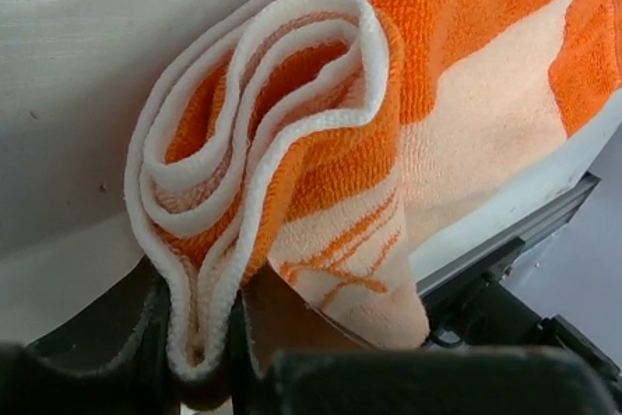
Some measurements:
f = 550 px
depth from camera for the towel @ (368, 98)
a: 12 cm b: 3 cm c: 6 cm d: 1 cm
a: 12 cm
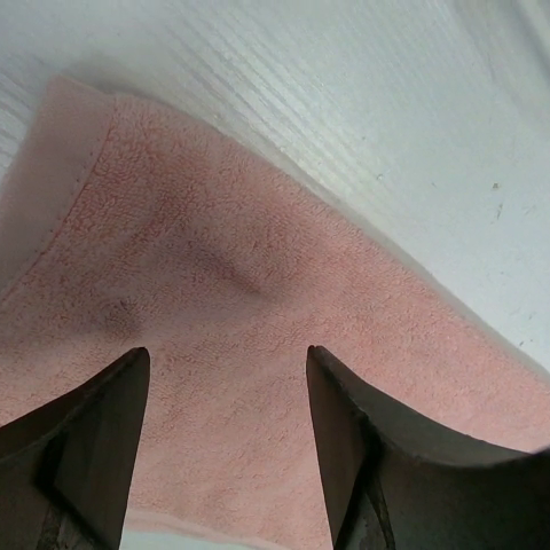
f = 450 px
depth from camera for the pink towel @ (138, 229)
a: 3 cm b: 15 cm c: 7 cm
b: 15 cm
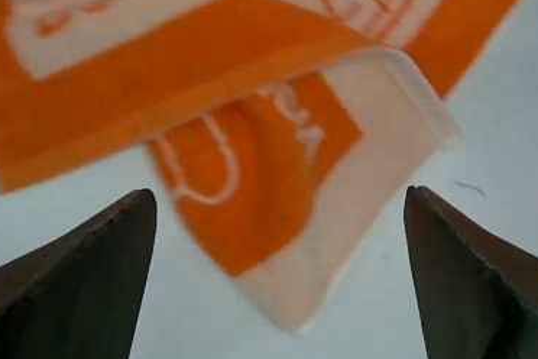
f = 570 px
depth from camera for the towel @ (269, 20)
a: 32 cm b: 67 cm
a: 32 cm
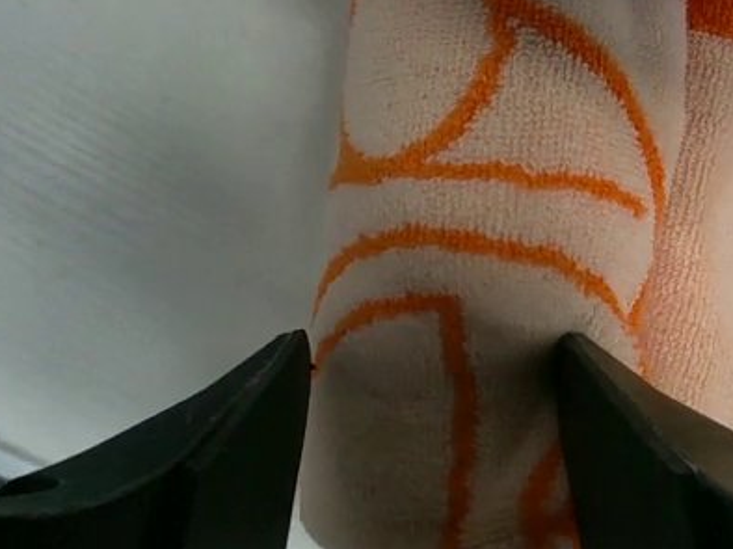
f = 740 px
depth from camera for the towel @ (583, 151)
a: 25 cm b: 14 cm
b: 14 cm
